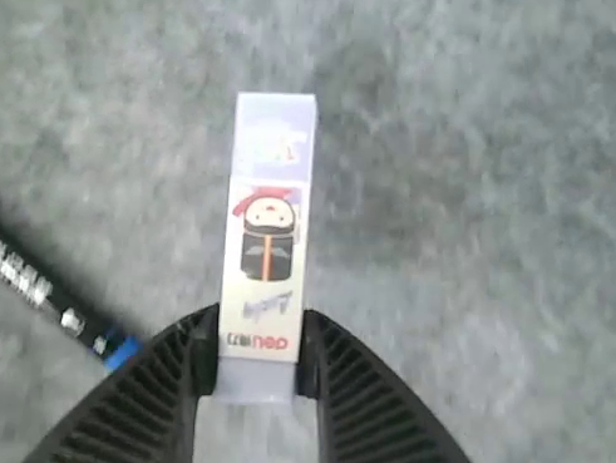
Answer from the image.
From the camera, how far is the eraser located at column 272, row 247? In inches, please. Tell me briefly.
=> From the lens, the eraser located at column 272, row 247 is about 4.7 inches away.
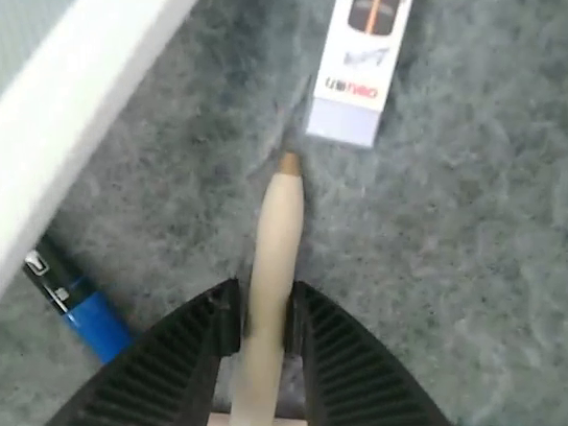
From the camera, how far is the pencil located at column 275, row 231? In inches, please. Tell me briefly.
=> From the lens, the pencil located at column 275, row 231 is about 4.9 inches away.
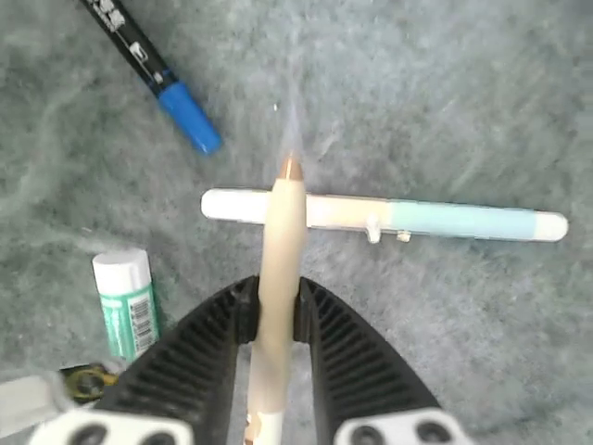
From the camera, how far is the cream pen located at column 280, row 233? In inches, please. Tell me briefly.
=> From the lens, the cream pen located at column 280, row 233 is about 4.8 inches away.
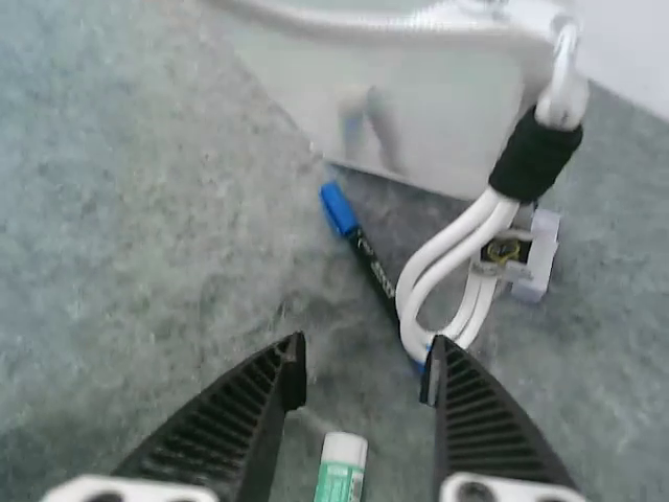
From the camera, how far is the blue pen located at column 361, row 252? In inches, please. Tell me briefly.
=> From the lens, the blue pen located at column 361, row 252 is about 10.7 inches away.
